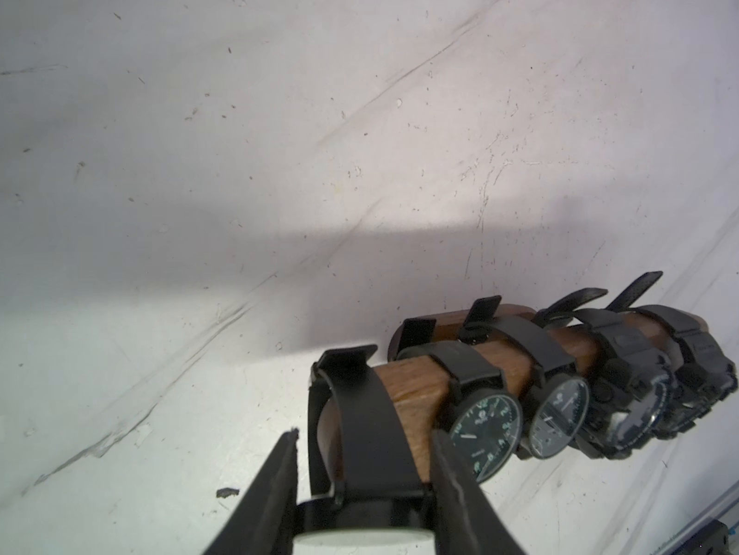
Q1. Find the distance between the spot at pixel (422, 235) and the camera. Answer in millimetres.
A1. 217 millimetres.

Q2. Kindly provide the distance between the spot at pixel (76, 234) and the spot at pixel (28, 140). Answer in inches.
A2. 1.7 inches.

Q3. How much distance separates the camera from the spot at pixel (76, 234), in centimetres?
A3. 14.5 centimetres.

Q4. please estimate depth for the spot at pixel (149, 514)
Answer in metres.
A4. 0.161 metres.

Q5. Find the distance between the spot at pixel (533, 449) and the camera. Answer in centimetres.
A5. 14.1 centimetres.

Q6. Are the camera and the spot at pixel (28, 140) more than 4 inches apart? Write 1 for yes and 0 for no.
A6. 1

